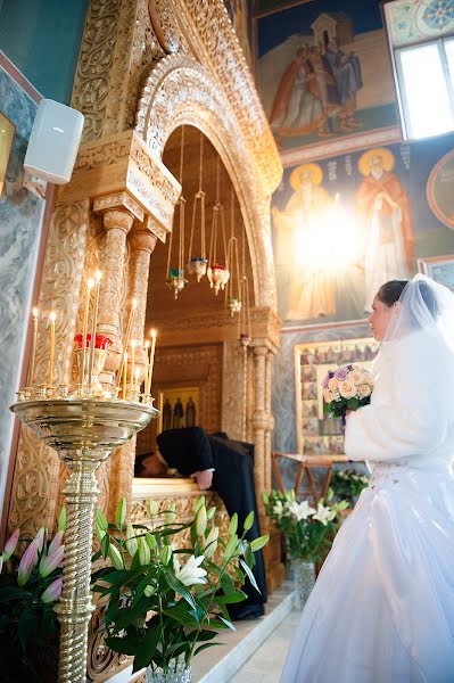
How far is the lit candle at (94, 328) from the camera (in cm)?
142.2
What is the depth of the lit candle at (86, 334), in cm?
156.8
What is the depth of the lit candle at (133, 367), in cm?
251.0
